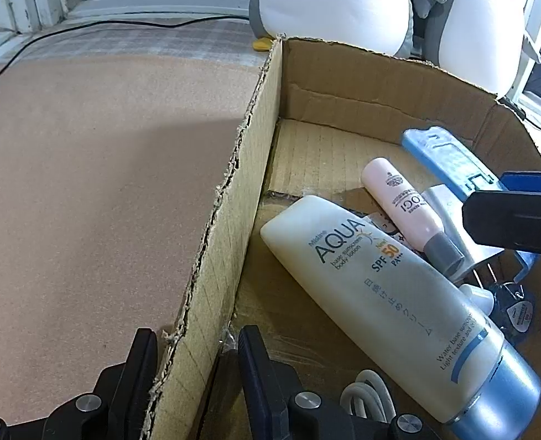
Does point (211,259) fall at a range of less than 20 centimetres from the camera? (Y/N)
Y
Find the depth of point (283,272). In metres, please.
0.152 metres
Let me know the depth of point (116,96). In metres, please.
0.239 metres
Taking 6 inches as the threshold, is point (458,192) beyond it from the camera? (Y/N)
N
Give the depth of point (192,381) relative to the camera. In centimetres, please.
8.0 centimetres
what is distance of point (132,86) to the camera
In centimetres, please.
25.1 centimetres
